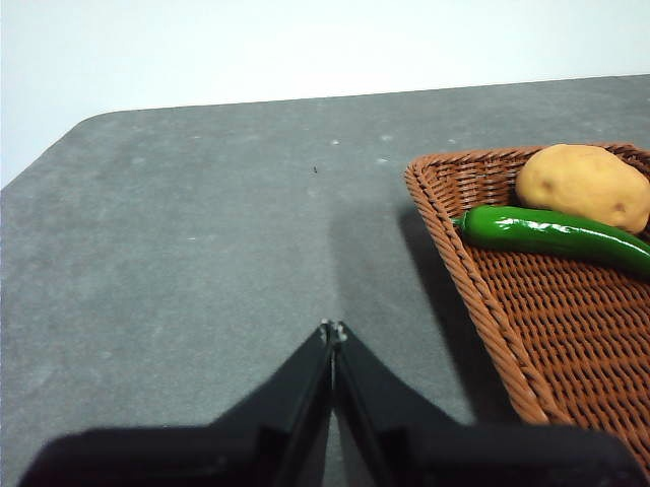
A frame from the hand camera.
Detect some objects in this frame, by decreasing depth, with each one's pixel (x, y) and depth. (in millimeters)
1. green chili pepper: [505, 227], 327 mm
2. yellow potato: [584, 181], 319 mm
3. brown wicker basket: [568, 341], 261 mm

